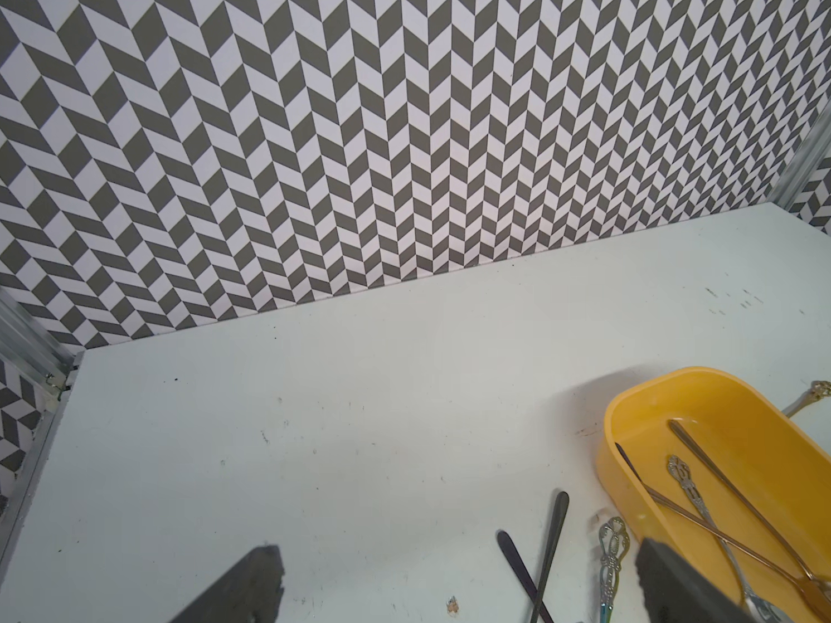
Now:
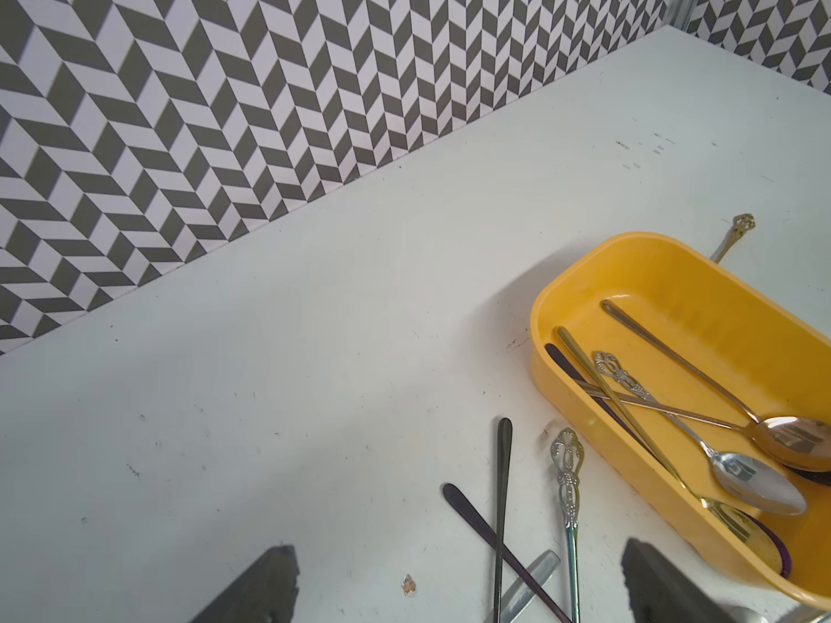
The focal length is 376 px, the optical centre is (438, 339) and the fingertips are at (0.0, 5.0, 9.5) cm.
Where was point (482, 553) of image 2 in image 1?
[522, 603]
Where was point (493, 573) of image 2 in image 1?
out of view
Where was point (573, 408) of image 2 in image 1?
[627, 501]
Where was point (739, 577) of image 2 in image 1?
out of view
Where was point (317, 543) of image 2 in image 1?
[384, 541]
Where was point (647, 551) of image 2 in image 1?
[664, 552]
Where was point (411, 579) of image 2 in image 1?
[455, 602]
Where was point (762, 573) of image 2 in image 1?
out of view
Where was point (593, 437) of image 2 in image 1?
[641, 532]
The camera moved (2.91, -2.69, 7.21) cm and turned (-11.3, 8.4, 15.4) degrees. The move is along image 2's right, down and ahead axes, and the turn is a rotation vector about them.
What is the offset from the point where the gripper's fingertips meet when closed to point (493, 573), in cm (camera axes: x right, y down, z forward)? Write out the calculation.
In image 1: out of view, so can't triangulate
Depth ~ 25.9 cm
Right of the camera ~ 3.7 cm
Down from the camera ~ 15.1 cm
Offset = (right, down, depth) - fingertips = (3.7, 15.1, 25.9) - (0.0, 5.0, 9.5) = (3.7, 10.1, 16.4) cm
Is that point where the fingertips would close? no
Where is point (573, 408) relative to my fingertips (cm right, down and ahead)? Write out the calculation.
In image 1: (627, 501)
Lens distortion: small, but non-square pixels can throw off triangulation
Depth ~ 27.7 cm
Right of the camera ~ 9.9 cm
Down from the camera ~ 4.7 cm
Offset = (right, down, depth) - fingertips = (9.9, 4.7, 27.7) - (0.0, 5.0, 9.5) = (9.9, -0.3, 18.2) cm
Is that point where the fingertips would close? no
